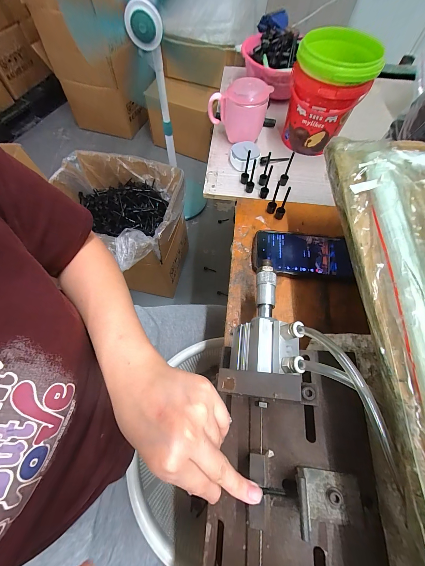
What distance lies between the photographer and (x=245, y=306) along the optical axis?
335 mm

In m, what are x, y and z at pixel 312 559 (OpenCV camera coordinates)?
(0.082, 0.226, 0.194)

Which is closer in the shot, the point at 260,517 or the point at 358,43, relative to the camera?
the point at 260,517

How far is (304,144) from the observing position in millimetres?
470

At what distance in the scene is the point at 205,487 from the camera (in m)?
0.177

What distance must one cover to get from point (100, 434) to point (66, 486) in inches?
2.08

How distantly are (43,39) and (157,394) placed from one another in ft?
6.675

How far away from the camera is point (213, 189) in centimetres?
44.4

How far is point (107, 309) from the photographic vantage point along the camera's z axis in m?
0.241

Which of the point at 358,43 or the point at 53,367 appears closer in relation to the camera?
the point at 53,367

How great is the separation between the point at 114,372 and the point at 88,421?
11.3 cm

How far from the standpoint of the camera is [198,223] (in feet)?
4.282

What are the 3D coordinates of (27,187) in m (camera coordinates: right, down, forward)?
(-0.164, -0.085, 0.210)

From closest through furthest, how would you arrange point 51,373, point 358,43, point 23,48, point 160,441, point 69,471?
point 160,441
point 51,373
point 69,471
point 358,43
point 23,48

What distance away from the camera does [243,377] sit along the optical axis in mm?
208

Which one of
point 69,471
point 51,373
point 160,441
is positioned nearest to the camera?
point 160,441

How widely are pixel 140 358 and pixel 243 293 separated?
7.21 inches

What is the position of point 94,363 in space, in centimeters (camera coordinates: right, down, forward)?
(-13.3, 9.1, 26.7)

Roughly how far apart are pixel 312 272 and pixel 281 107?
449mm

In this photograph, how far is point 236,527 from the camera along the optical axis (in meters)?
0.216

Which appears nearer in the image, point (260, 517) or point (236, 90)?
point (260, 517)

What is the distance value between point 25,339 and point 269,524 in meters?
0.256

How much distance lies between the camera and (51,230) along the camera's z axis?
231 millimetres
